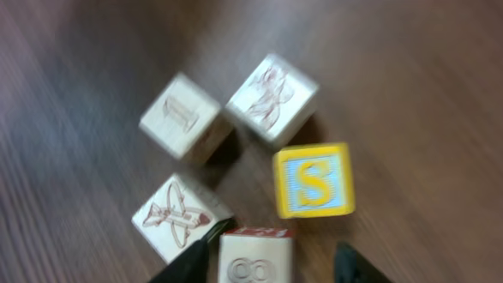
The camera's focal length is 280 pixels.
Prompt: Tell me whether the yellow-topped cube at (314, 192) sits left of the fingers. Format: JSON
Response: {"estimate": false}

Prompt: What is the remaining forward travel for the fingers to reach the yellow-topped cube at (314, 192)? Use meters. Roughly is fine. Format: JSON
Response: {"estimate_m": 0.03}

